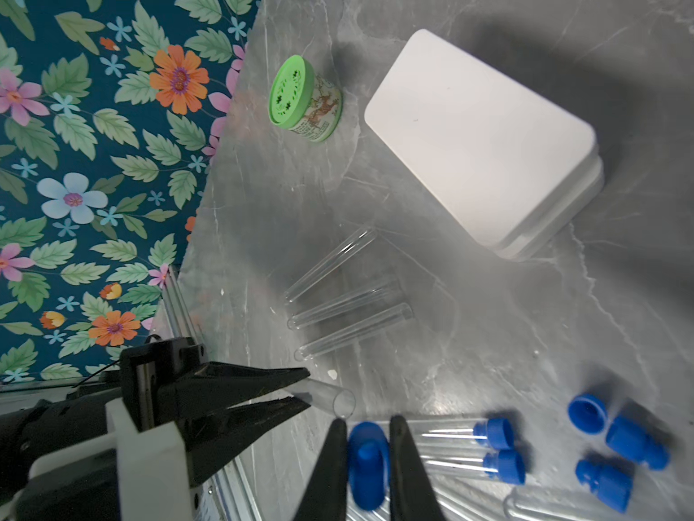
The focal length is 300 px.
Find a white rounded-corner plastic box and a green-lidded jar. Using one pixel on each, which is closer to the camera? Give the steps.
White rounded-corner plastic box: at (499, 152), depth ≈ 15.3 cm
Green-lidded jar: at (305, 102), depth ≈ 29.7 cm
Depths: 15.3 < 29.7
Closer: white rounded-corner plastic box
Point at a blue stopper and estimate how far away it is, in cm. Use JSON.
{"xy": [628, 439], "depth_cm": 13.7}
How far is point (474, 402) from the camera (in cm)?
19.7
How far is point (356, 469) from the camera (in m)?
0.08
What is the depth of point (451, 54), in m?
0.18
